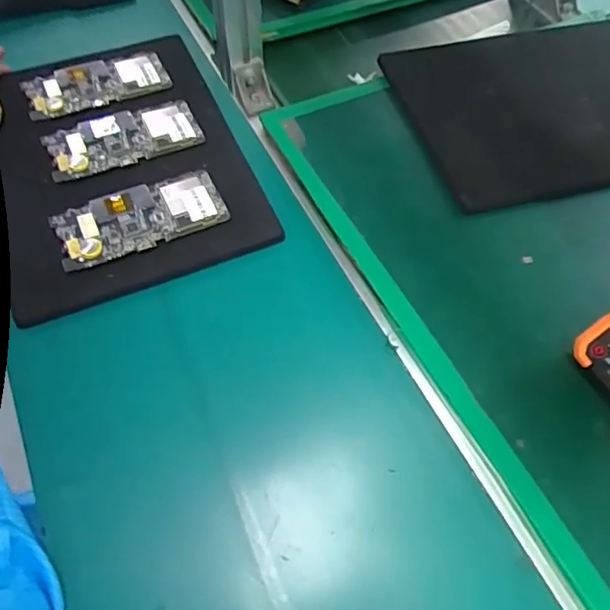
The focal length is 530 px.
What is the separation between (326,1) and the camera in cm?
69.2

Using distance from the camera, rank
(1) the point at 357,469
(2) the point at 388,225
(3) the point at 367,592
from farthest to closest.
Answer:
(2) the point at 388,225 > (1) the point at 357,469 > (3) the point at 367,592

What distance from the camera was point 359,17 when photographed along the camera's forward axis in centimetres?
70.3

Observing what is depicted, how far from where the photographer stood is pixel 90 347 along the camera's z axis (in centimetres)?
46.2

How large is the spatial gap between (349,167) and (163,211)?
19.5 centimetres

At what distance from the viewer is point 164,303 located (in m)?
0.486

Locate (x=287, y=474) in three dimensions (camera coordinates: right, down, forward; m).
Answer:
(-0.015, 0.142, 0.446)

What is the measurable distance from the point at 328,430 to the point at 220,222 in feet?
0.725

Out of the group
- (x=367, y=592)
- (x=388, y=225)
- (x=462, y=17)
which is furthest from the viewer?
(x=462, y=17)

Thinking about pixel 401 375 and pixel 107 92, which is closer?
pixel 401 375

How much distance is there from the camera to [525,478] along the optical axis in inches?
15.14

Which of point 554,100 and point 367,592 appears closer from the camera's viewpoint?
point 367,592

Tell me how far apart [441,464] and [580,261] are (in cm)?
23.7

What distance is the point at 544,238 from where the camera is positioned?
1.646ft

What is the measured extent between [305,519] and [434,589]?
10.8 cm

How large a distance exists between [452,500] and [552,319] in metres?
0.182

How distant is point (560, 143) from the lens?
54.0 cm

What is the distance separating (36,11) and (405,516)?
31.63 inches

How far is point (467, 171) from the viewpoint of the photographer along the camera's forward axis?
1.759 feet

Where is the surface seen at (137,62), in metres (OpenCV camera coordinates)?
(-0.199, -0.287, 0.632)

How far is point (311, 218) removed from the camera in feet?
1.728

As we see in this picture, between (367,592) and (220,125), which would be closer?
(367,592)

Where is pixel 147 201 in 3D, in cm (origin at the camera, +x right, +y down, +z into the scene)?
(-15.3, -10.1, 52.2)
